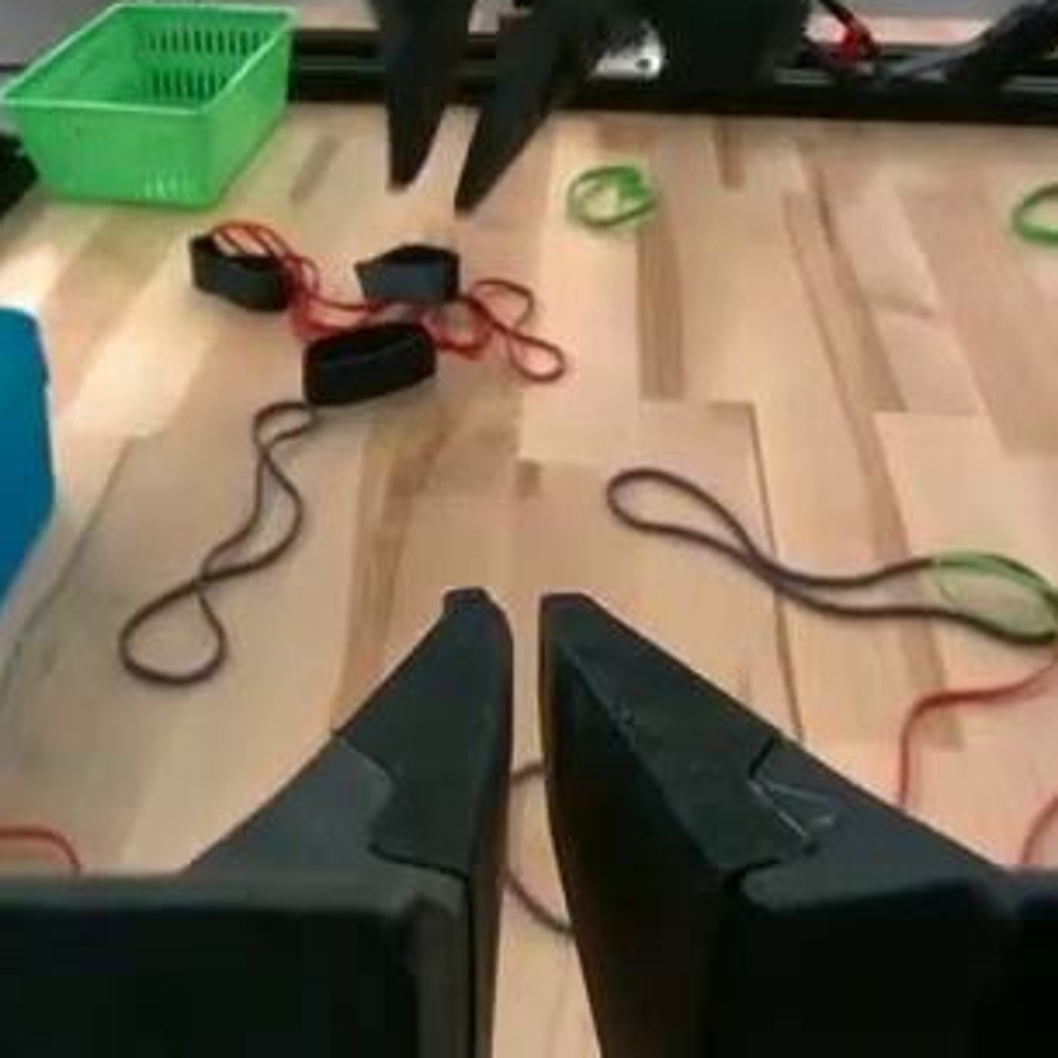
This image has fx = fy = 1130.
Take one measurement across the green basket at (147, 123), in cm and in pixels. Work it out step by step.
Actual size ≈ 14.6 cm
Opposite edges: (1, 93), (282, 110)
Size in the image = √((282 - 1)² + (110 - 93)²) = 282 px
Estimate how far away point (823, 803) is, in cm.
6.5
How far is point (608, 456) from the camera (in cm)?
40.6
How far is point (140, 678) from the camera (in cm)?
33.1
